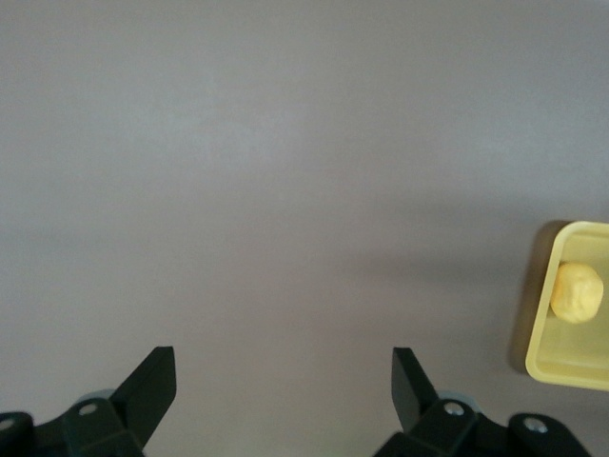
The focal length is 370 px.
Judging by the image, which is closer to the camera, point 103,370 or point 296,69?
point 296,69

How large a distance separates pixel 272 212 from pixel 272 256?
72mm

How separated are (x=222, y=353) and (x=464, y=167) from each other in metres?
0.507

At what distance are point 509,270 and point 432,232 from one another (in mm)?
138

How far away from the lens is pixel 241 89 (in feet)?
1.851

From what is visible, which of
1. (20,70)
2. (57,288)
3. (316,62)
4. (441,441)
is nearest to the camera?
(441,441)

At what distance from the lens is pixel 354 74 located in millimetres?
546

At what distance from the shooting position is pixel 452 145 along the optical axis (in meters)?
0.553

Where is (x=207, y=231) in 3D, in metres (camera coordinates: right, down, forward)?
(-0.164, -0.001, 0.610)

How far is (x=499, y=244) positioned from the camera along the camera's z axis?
22.63 inches

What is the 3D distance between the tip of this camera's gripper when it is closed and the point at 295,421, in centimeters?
56.8

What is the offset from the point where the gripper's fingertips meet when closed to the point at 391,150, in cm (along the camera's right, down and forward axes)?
(13.9, -18.7, 39.8)

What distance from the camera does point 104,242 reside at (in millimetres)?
630

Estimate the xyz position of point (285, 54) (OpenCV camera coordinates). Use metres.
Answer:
(-0.032, -0.266, 0.550)

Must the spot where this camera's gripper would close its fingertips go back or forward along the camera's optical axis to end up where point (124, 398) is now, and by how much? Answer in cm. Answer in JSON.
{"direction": "back", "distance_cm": 5.0}

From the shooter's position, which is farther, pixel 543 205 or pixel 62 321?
pixel 62 321

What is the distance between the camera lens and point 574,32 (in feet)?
1.681

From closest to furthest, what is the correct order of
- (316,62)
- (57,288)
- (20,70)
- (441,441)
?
(441,441) < (316,62) < (20,70) < (57,288)

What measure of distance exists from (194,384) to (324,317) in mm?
270

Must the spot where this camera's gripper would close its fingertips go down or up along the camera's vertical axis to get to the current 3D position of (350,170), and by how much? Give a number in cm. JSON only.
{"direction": "up", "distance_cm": 15.8}

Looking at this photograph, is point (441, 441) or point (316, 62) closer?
point (441, 441)

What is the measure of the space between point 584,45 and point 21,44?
2.771 feet

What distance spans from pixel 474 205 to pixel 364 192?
16.9cm

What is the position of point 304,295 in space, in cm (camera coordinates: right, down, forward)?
(-0.4, 10.5, 61.5)

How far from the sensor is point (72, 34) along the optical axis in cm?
57.0

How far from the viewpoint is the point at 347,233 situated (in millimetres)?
590

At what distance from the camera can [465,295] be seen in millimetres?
594
